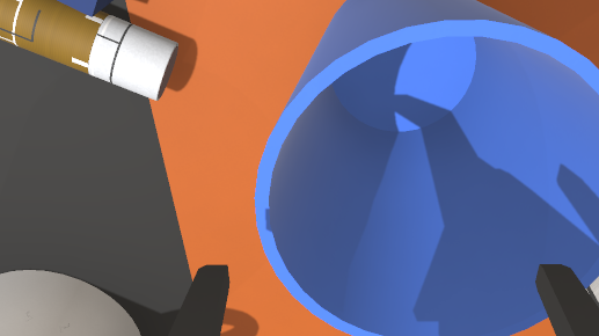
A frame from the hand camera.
**Question:** Does the cup at column 441, row 171 lie closer than 50 mm to the tips of the claw?
**Answer:** No

**Question:** Does the battery at column 62, row 30 lie closer than 300 mm to the tips of the claw?
**Answer:** Yes

